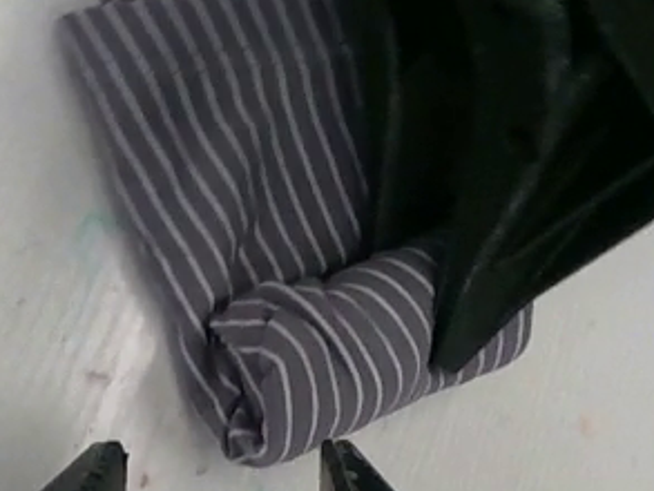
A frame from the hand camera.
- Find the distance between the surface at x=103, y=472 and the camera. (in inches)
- Approximately 4.8 in.
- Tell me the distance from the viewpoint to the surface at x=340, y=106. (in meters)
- Approximately 0.242 m.
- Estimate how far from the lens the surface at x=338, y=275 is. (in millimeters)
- Around 222 mm.
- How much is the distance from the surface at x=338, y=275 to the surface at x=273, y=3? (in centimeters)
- It's about 7.6 cm.
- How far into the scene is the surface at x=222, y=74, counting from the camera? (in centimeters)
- The surface at x=222, y=74 sits about 22.9 cm away.
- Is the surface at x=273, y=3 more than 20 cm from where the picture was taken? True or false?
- True
